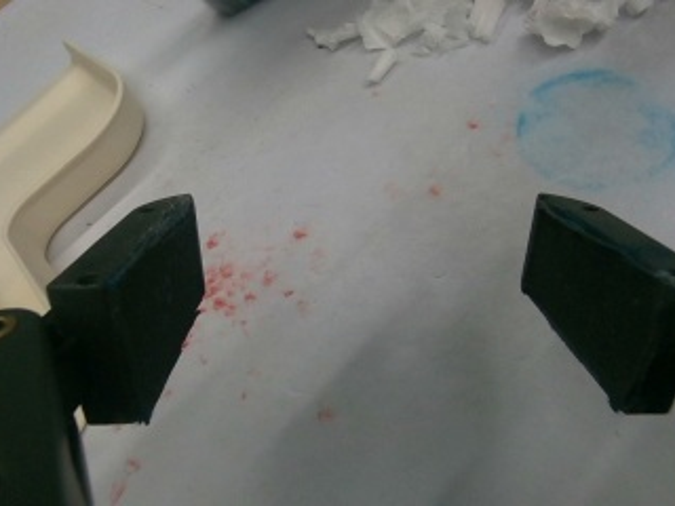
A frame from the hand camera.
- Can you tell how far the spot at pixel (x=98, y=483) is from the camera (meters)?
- 0.127 meters
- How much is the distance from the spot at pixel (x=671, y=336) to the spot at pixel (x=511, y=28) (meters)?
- 0.143 meters
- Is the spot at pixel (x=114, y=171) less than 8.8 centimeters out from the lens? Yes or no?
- No
